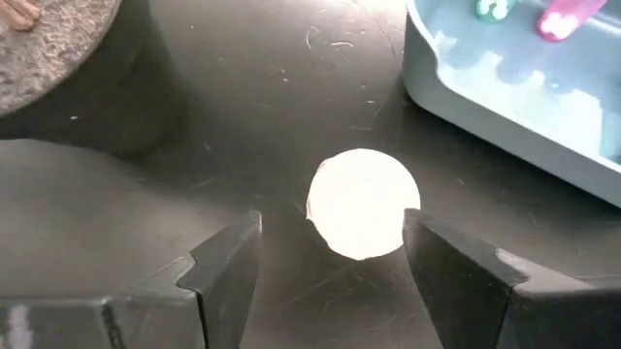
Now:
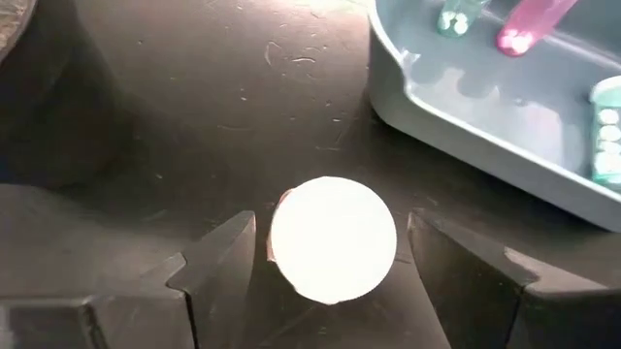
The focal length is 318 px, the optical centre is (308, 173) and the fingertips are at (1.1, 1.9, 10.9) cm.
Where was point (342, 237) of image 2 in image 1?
[371, 201]
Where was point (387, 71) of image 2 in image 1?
[421, 54]
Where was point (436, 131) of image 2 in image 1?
[467, 113]
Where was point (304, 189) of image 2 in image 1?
[339, 158]
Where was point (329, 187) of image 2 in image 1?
[362, 160]
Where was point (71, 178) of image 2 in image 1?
[130, 147]
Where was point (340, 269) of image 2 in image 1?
[367, 229]
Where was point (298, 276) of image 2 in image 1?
[331, 233]
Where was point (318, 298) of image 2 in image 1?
[348, 254]
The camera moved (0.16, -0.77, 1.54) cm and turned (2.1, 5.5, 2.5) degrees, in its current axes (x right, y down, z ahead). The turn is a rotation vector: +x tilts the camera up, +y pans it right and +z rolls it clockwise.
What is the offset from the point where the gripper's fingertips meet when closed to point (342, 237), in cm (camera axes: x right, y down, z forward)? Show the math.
In image 1: (371, 201)
Lens distortion: small
Corrected for the turn = (371, 201) rotated by (-2.1, -5.5, -2.5) degrees = (341, 210)
Shift in y = 210 - 237 = -27 px
Pixels from centre = 210 - 173 = 37 px
Depth = (focal length * move down - pixels from centre * move ahead) / shift = (318 * (-0.77) - 37 * 1.54) / (-27) = (-244.86 - 56.98) / (-27) = -301.84 / (-27) = 11.2 cm
Right of the camera = (x - centre x) * depth / focal length = (342 - 308) * 11.2 / 318 = 1.2 cm
Down from the camera = (y - centre y) * depth / focal length = (237 - 173) * 11.2 / 318 = 2.3 cm
From the fingertips = (right, down, depth) - fingertips = (1.2, 2.3, 11.2) - (1.1, 1.9, 10.9) = (0.1, 0.4, 0.3) cm
Between the fingers? yes
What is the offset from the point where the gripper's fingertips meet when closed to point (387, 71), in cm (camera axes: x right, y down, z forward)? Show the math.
In image 1: (421, 54)
Lens distortion: small
Corrected for the turn = (421, 54) rotated by (-2.1, -5.5, -2.5) degrees = (382, 66)
Shift in x = 382 - 387 = -5 px, too small to triangulate
Depth: about 14.0 cm
Right of the camera = (x - centre x) * depth / focal length = (387 - 308) * 14.0 / 318 = 3.5 cm
Down from the camera = (y - centre y) * depth / focal length = (71 - 173) * 14.0 / 318 = -4.5 cm
From the fingertips = (right, down, depth) - fingertips = (3.5, -4.5, 14.0) - (1.1, 1.9, 10.9) = (2.4, -6.4, 3.1) cm
Between the fingers? no
